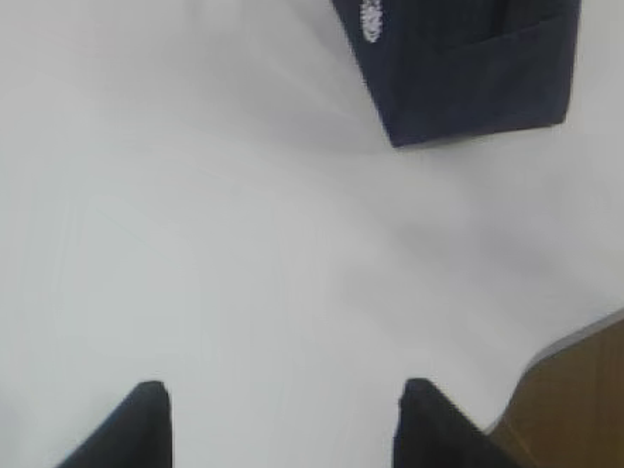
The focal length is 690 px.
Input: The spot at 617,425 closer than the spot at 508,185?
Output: No
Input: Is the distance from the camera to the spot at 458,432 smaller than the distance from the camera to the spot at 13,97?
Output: Yes
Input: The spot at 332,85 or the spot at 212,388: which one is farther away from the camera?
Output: The spot at 332,85
